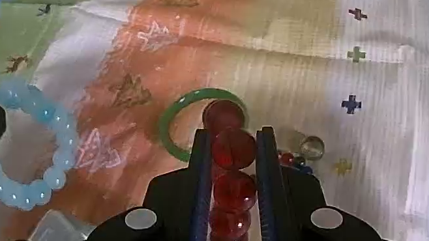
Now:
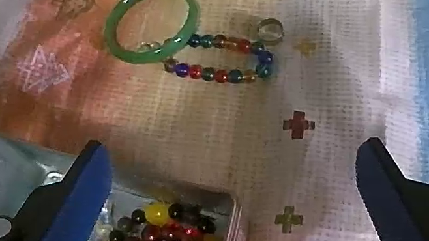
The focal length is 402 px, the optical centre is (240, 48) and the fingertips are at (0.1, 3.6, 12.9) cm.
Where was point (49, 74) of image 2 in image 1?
[103, 157]
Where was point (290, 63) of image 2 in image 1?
[327, 180]
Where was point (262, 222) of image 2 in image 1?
out of view
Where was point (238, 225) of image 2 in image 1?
out of view
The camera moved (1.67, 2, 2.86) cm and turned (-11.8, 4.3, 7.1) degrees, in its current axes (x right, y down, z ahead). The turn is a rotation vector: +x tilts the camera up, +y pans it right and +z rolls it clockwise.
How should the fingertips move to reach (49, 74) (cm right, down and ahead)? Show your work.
In image 1: (103, 157)
Lens distortion: too large to triangulate
Depth ~ 27.6 cm
Right of the camera ~ -14.2 cm
Down from the camera ~ 2.0 cm
Offset = (right, down, depth) - fingertips = (-14.2, 2.0, 27.6) - (0.1, 3.6, 12.9) = (-14.3, -1.6, 14.7) cm
Between the fingers? no
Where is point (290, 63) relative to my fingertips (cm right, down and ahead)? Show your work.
In image 1: (327, 180)
Lens distortion: too large to triangulate
Depth ~ 26.7 cm
Right of the camera = (x - centre x) * depth / focal length = (290 - 240) * 26.7 / 402 = 3.3 cm
Down from the camera = (y - centre y) * depth / focal length = (63 - 48) * 26.7 / 402 = 1.0 cm
Offset = (right, down, depth) - fingertips = (3.3, 1.0, 26.7) - (0.1, 3.6, 12.9) = (3.2, -2.6, 13.8) cm
Between the fingers? no
